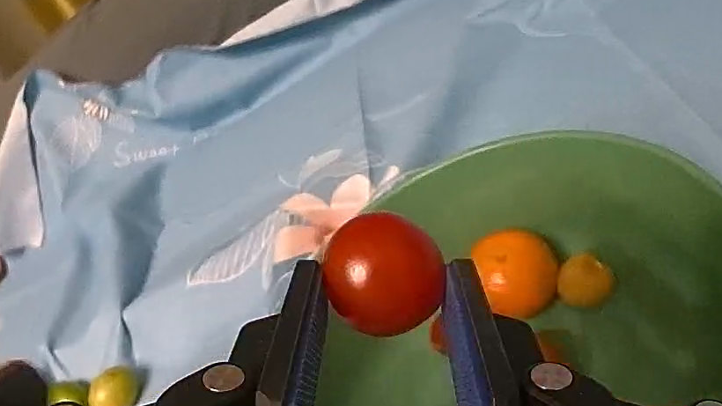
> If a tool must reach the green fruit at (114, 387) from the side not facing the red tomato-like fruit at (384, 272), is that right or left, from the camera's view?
left
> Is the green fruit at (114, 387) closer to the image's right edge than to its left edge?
no
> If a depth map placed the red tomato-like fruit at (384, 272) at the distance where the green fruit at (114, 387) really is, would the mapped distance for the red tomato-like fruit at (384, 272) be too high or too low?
too high
